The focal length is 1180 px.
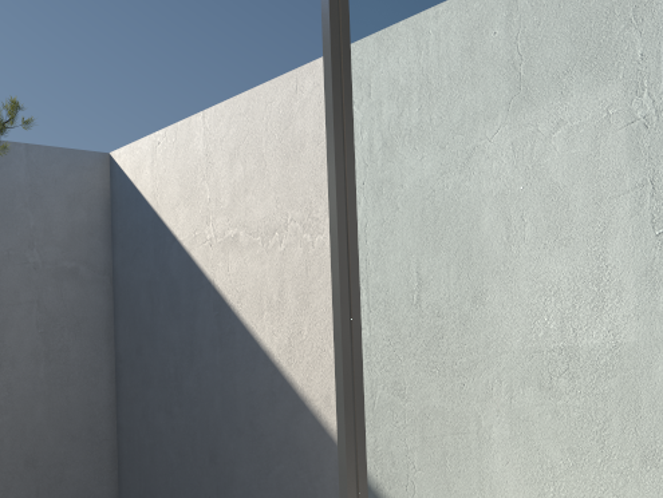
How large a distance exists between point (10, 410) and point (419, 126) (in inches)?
240

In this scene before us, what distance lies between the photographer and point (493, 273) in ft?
7.03

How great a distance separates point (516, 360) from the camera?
215 cm

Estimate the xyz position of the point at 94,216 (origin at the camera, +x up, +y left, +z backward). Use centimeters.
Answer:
(22, 163, -818)

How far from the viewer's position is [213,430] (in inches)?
277

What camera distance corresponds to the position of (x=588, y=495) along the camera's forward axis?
87.2 inches

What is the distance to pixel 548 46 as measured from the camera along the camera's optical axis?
2313mm

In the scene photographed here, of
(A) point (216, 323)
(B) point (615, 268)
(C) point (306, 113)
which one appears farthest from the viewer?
(A) point (216, 323)

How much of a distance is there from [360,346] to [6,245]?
624cm

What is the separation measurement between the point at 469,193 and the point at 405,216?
162 millimetres

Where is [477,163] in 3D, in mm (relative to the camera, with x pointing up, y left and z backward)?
(151, -262, -2155)

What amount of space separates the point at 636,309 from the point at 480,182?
0.47 m

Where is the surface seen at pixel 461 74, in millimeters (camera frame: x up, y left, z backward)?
(310, -232, -2159)

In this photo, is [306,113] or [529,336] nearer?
[529,336]

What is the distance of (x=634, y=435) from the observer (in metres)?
2.32

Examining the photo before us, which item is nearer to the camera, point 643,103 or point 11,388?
point 643,103

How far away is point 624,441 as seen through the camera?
2.30 meters

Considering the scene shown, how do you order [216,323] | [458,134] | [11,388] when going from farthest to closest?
1. [11,388]
2. [216,323]
3. [458,134]

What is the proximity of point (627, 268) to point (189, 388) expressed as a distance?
5204mm

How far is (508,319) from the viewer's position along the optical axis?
7.05ft

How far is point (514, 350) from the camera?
2.15 m

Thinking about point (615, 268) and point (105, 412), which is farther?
point (105, 412)

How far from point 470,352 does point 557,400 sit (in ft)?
0.77
